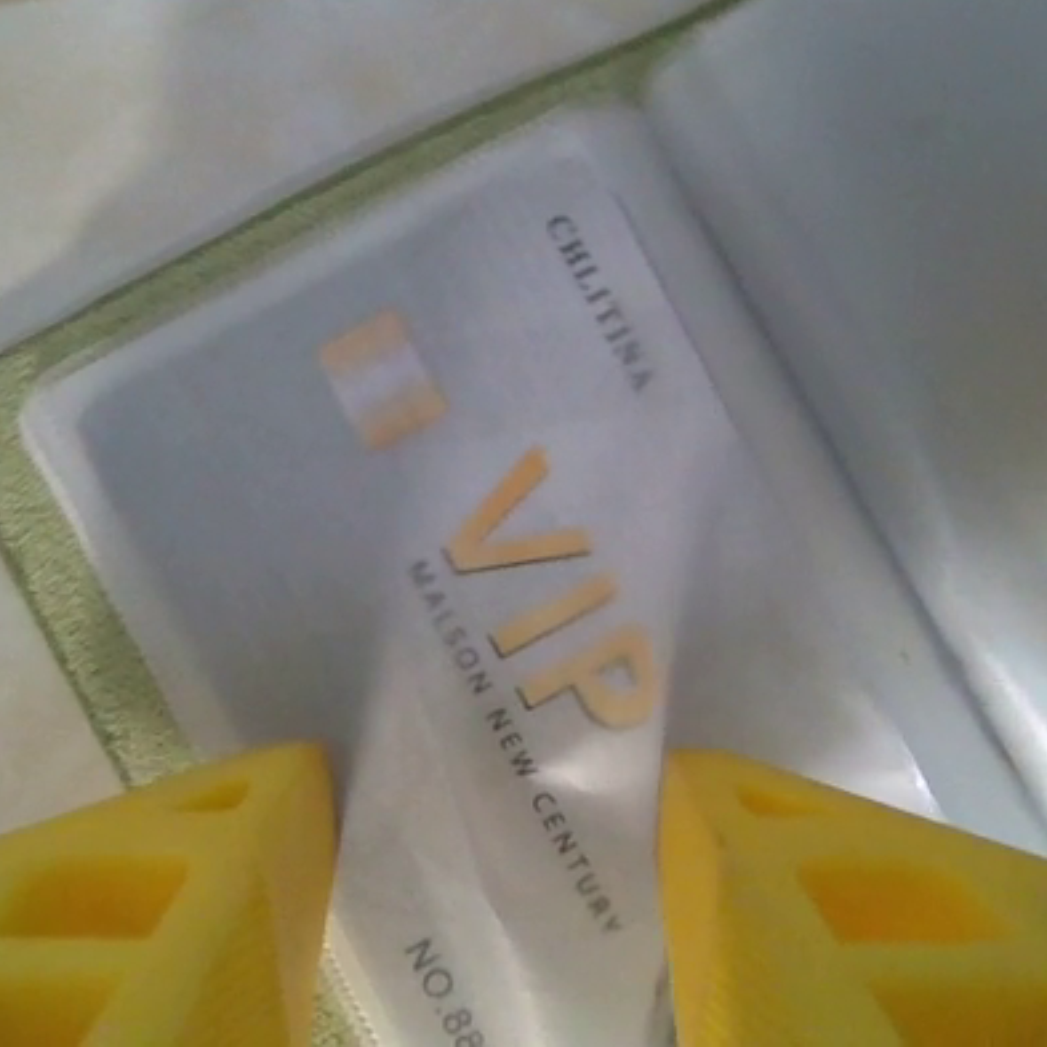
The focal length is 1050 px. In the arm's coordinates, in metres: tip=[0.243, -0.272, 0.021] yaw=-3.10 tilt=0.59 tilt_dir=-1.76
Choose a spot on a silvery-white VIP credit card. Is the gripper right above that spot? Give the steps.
Silvery-white VIP credit card: at (416, 507)
Going straight down, the gripper lands at: (491, 793)
Error right in the picture ≈ -0.007 m
Error up in the picture ≈ 0.025 m
Picture right, in the arm's axes = (cos(yaw), sin(yaw)) = (cos(-3.10), sin(-3.10)) = (-0.999, -0.042)
Picture up, in the arm's axes = (-sin(yaw), cos(yaw)) = (0.042, -0.999)
Move = error right * picture right + error up * picture up = -0.007 * (-0.999, -0.042) + 0.025 * (0.042, -0.999) = (0.008, -0.025) m
Goal = tip + move = (0.243, -0.272) + (0.008, -0.025) = (0.251, -0.297) m
Distance to move = sqrt(0.008^2 + (-0.025)^2) = 0.026 m
Lined up (within 0.02 m)? 0.026 >= 0.02, so no
